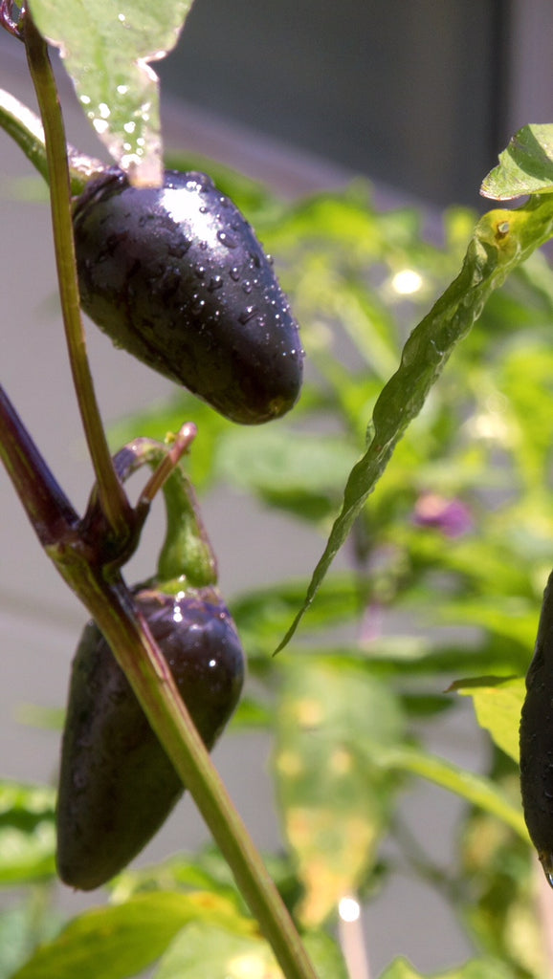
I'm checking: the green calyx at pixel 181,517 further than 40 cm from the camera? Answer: No
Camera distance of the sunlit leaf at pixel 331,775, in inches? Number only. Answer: 15.6
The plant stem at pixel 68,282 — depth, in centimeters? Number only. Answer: 19.9
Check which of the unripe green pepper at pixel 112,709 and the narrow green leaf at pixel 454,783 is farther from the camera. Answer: narrow green leaf
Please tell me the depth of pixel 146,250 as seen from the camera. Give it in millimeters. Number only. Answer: 204
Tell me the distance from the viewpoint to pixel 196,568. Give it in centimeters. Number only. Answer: 23.9
